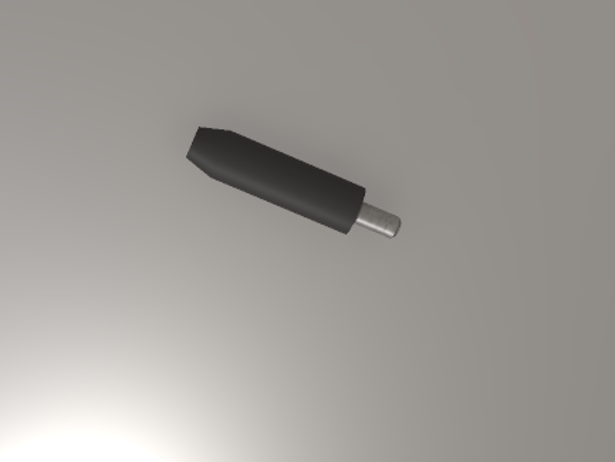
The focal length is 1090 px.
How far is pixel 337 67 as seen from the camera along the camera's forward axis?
0.813 ft

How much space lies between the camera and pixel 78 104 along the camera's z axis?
25.3cm

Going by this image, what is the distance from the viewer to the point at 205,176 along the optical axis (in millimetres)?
259

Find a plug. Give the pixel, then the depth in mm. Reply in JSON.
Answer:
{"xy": [287, 182], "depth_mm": 246}

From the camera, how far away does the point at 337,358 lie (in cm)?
27.5

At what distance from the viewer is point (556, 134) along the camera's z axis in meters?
0.252

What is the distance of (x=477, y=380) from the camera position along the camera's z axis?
0.906 ft

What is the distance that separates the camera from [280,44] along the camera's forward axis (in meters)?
0.246

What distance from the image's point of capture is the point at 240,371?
27.8 cm
